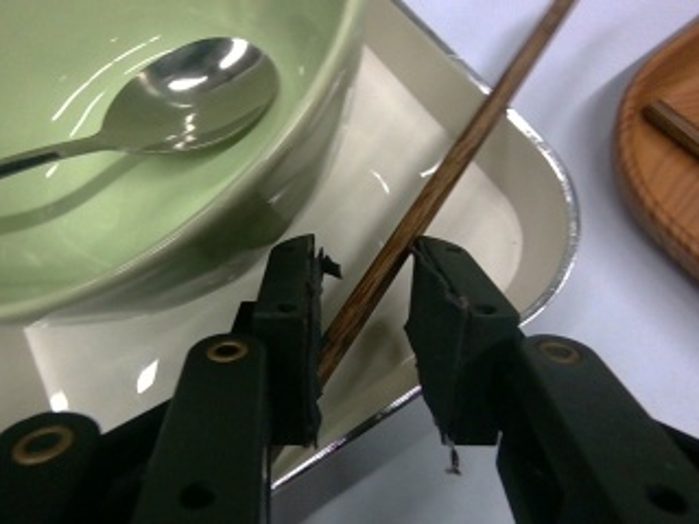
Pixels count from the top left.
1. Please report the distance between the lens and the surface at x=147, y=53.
13.9 centimeters
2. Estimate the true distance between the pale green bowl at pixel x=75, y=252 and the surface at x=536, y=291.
11.7 centimeters
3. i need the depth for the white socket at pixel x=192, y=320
I can't see the white socket here.
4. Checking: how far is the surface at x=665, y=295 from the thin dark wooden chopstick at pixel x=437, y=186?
6.0 centimeters
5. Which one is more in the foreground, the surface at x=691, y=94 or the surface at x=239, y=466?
the surface at x=239, y=466
